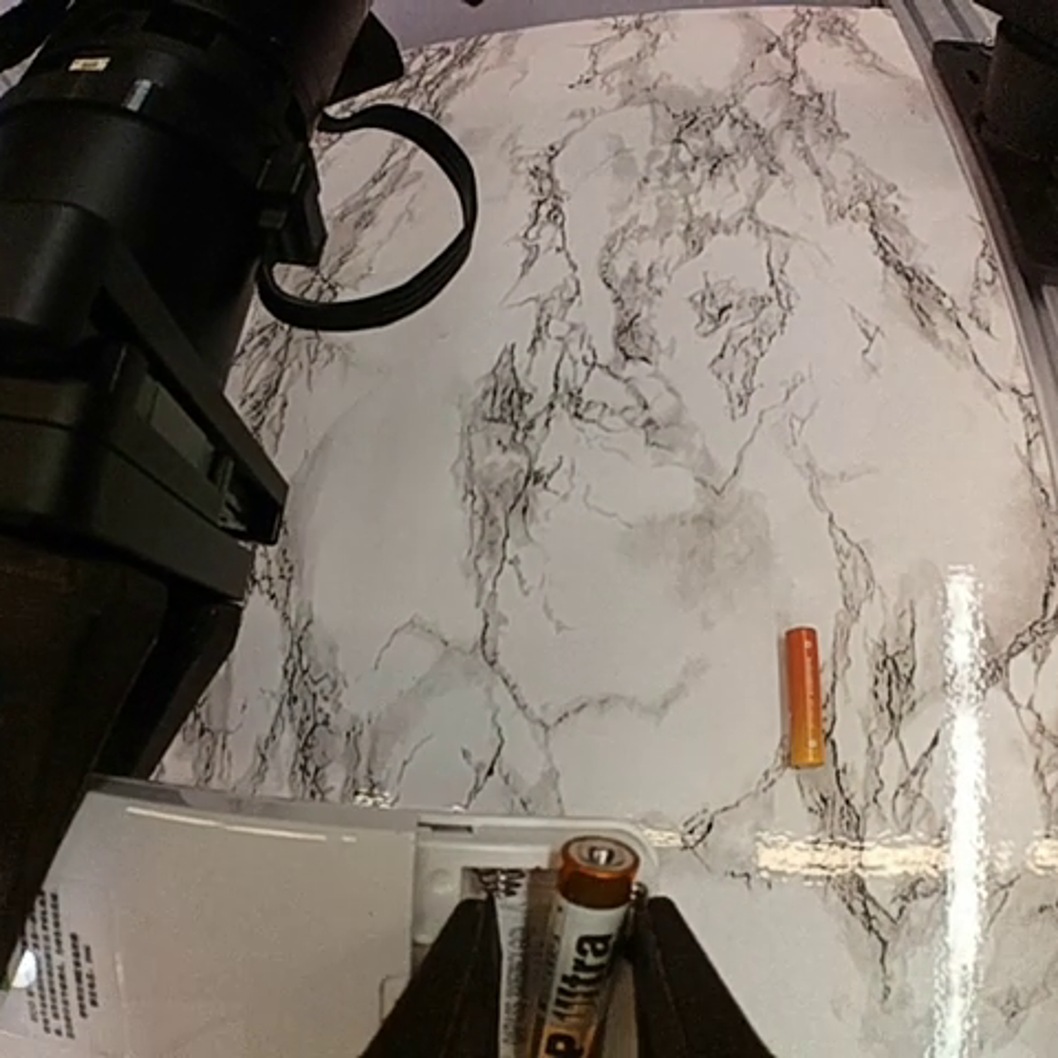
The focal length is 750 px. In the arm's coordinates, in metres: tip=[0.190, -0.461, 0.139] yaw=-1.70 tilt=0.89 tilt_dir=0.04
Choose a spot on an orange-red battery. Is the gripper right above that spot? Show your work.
Orange-red battery: at (801, 640)
Spot straight below the gripper: (565, 930)
Gap right in the image ≈ 0.049 m
Gap up in the image ≈ 0.077 m
Image right, in the arm's axes = (cos(yaw), sin(yaw)) = (cos(-1.70), sin(-1.70)) = (-0.129, -0.992)
Image up, in the arm's axes = (-sin(yaw), cos(yaw)) = (0.992, -0.129)
Move = gap right · image right + gap up · image up = 0.049 · (-0.129, -0.992) + 0.077 · (0.992, -0.129) = (0.070, -0.059) m
Target = tip + move = (0.190, -0.461) + (0.070, -0.059) = (0.260, -0.520) m
Distance to move = √(0.070² + (-0.059)²) = 0.092 m
Lined up (within 0.02 m)? 0.092 ≥ 0.02, so no
